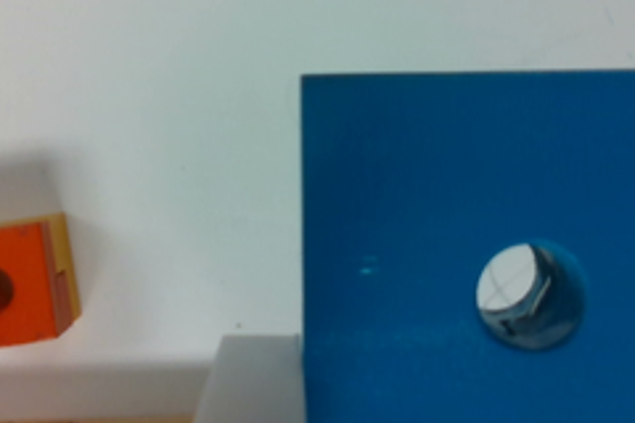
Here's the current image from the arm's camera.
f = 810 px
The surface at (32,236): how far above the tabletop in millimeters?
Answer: 28 mm
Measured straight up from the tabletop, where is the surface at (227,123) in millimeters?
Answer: 0 mm
